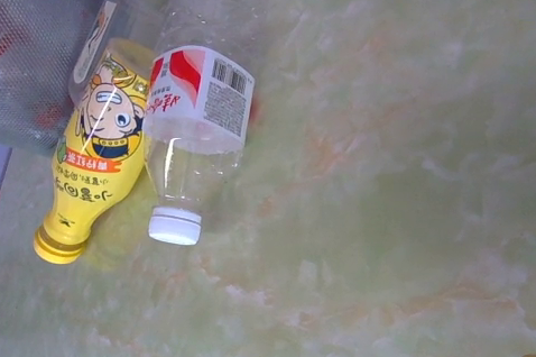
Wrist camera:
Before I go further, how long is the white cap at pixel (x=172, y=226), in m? 0.032m.
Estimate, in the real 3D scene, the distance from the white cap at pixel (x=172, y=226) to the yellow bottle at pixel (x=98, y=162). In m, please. 0.110m.
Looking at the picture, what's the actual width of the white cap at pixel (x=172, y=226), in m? 0.021m.
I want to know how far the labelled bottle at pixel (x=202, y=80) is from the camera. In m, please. 0.269m.
